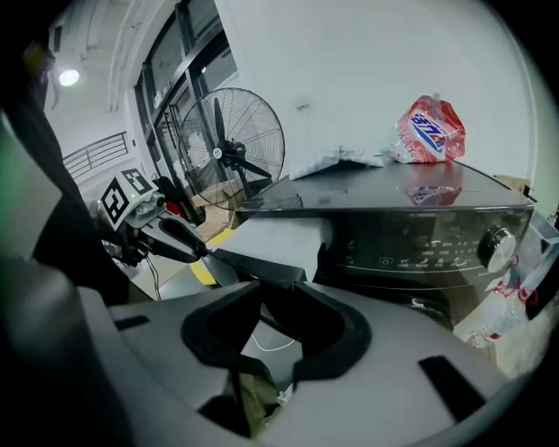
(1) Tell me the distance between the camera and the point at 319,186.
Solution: approx. 26.2 cm
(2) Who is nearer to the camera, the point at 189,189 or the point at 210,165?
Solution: the point at 210,165
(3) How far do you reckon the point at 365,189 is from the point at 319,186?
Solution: approx. 9.8 cm
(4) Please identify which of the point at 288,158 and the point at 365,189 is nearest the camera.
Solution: the point at 365,189
